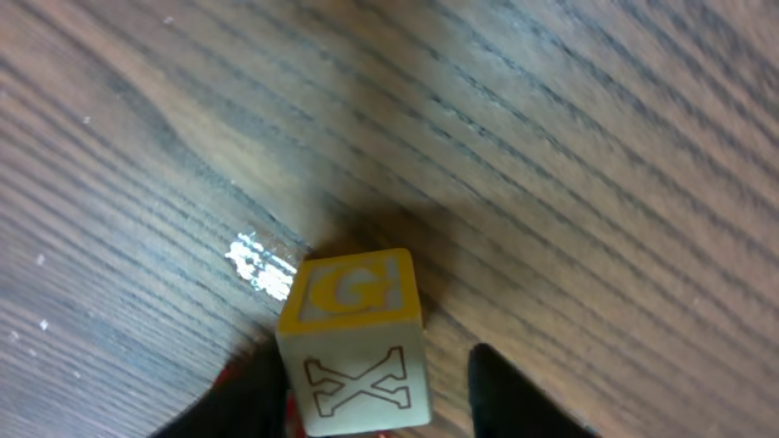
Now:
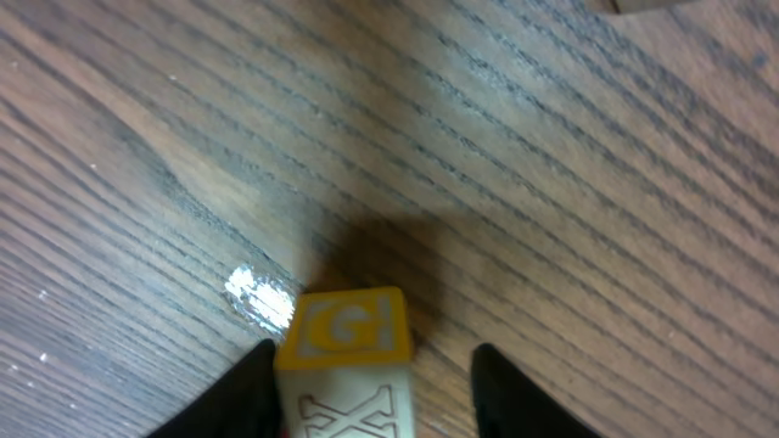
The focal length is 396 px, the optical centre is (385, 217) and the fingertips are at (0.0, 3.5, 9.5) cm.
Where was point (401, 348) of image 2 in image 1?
[411, 309]
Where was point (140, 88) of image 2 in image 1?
[133, 32]
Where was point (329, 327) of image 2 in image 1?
[334, 290]
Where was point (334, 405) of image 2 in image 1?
[342, 370]
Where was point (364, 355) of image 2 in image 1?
[372, 317]
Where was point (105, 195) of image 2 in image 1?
[100, 152]
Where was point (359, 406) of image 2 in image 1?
[369, 370]
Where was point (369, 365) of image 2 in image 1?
[378, 326]
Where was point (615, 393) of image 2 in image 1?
[634, 361]
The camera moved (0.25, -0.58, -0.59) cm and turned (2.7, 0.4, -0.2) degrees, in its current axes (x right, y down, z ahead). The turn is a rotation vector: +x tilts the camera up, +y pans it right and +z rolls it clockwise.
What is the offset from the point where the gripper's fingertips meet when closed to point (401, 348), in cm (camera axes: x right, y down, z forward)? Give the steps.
In image 1: (411, 309)
Lens distortion: small
With the camera's turn undone = (411, 309) rotated by (-2.7, -0.4, 0.2) degrees = (408, 329)
Shift in y = 329 - 348 = -19 px
Pixels from centre = 329 - 217 = 112 px
Depth = (focal length * move down - pixels from centre * move ahead) / shift = (396 * (-0.58) - 112 * (-0.59)) / (-19) = (-229.68 - (-66.08)) / (-19) = -163.6 / (-19) = 8.6 cm
Right of the camera = (x - centre x) * depth / focal length = (401 - 385) * 8.6 / 396 = 0.3 cm
Down from the camera = (y - centre y) * depth / focal length = (348 - 217) * 8.6 / 396 = 2.8 cm
Offset = (right, down, depth) - fingertips = (0.3, 2.8, 8.6) - (0.0, 3.5, 9.5) = (0.3, -0.7, -0.9) cm
If I closed now, would that point be between the fingertips? yes
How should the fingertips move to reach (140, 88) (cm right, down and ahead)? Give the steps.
In image 1: (133, 32)
Lens distortion: small
With the camera's turn undone = (133, 32) rotated by (-2.7, -0.4, 0.2) degrees = (135, 53)
Shift in y = 53 - 88 = -35 px
Pixels from centre = 53 - 217 = -164 px
Depth = (focal length * move down - pixels from centre * move ahead) / shift = (396 * (-0.58) - (-164) * (-0.59)) / (-35) = (-229.68 - 96.76) / (-35) = -326.44 / (-35) = 9.3 cm
Right of the camera = (x - centre x) * depth / focal length = (140 - 385) * 9.3 / 396 = -5.8 cm
Down from the camera = (y - centre y) * depth / focal length = (88 - 217) * 9.3 / 396 = -3.0 cm
Offset = (right, down, depth) - fingertips = (-5.8, -3.0, 9.3) - (0.0, 3.5, 9.5) = (-5.8, -6.5, -0.2) cm
If I closed now, would that point be between the fingertips? no
